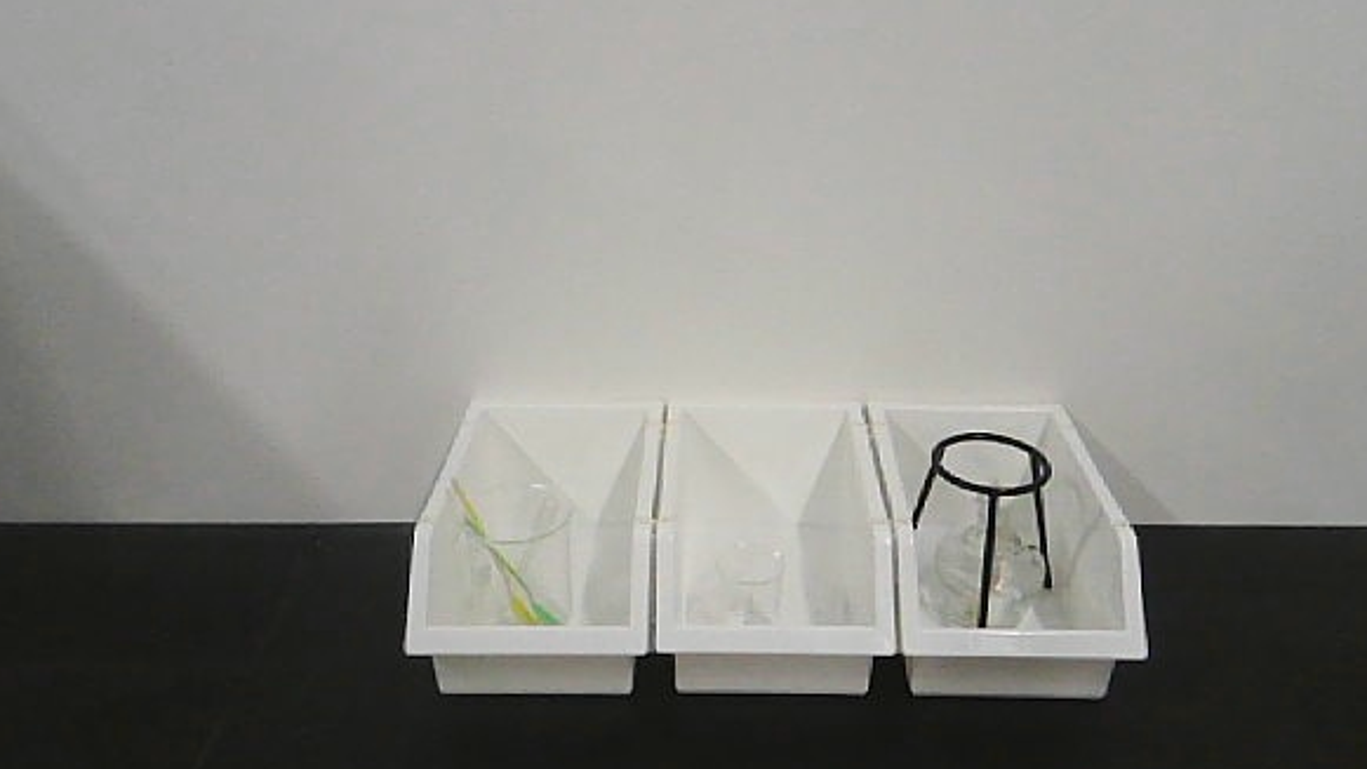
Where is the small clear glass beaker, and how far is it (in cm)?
(747, 572), 88.5 cm
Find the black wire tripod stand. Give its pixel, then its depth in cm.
(989, 464), 92.0 cm
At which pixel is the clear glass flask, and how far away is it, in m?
(956, 532), 0.947 m
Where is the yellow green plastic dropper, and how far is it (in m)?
(525, 600), 0.840 m
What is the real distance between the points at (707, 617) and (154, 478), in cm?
47.8
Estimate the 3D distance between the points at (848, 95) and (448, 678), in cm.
48.8
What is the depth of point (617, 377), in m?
0.92
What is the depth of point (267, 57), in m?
0.82
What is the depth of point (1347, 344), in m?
0.90
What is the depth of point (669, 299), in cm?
89.1
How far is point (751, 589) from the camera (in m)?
0.87
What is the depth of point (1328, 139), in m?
0.83
